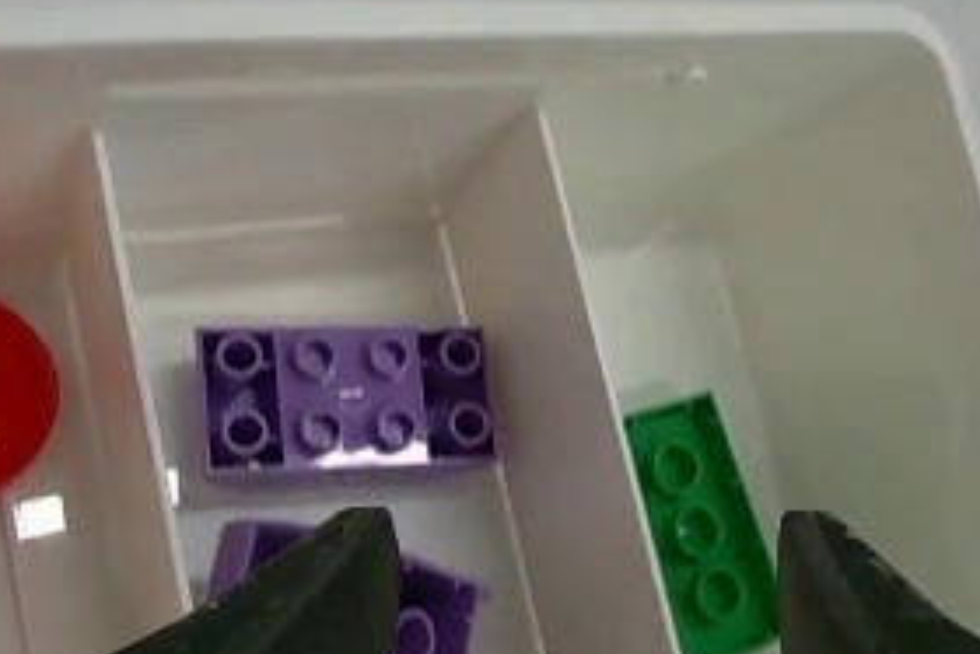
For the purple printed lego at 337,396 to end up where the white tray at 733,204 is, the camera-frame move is 8.6 cm to the right, 4.9 cm up and 6.5 cm forward.
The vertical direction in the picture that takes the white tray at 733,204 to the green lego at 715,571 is down.
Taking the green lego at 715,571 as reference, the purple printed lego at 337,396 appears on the left side in the photo.
